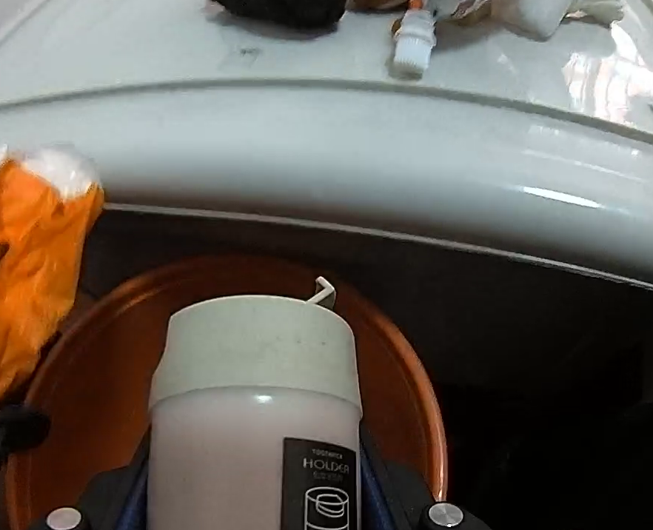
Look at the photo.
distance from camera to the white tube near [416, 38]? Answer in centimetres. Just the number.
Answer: 18.4
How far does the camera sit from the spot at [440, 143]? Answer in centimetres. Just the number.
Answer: 17.5
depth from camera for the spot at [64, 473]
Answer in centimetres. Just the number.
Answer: 22.1
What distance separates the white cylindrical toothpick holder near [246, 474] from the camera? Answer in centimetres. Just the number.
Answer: 7.0
